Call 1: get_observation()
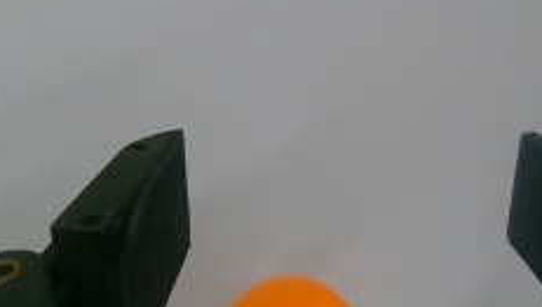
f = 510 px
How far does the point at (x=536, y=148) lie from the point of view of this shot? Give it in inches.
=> approx. 3.7 in
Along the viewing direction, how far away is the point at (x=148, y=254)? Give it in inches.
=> approx. 3.2 in
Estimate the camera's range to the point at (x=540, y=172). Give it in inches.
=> approx. 3.6 in
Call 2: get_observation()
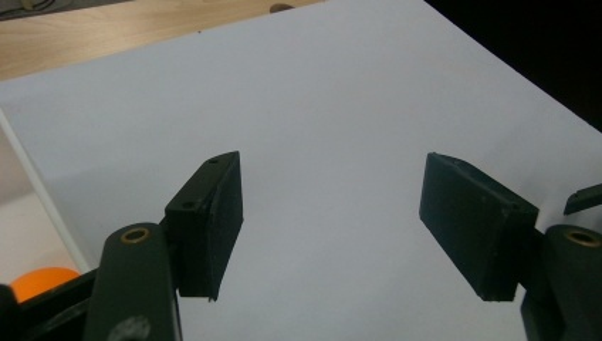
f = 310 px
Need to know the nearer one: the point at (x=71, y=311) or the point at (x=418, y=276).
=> the point at (x=71, y=311)
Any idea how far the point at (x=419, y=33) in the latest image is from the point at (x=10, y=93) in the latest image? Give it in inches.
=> approx. 18.9 in
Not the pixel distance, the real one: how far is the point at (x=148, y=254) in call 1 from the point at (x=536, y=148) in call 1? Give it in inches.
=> approx. 2.9 in
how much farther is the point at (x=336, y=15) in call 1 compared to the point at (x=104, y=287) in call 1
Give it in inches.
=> approx. 6.9 in
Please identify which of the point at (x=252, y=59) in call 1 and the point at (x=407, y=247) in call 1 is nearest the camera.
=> the point at (x=407, y=247) in call 1
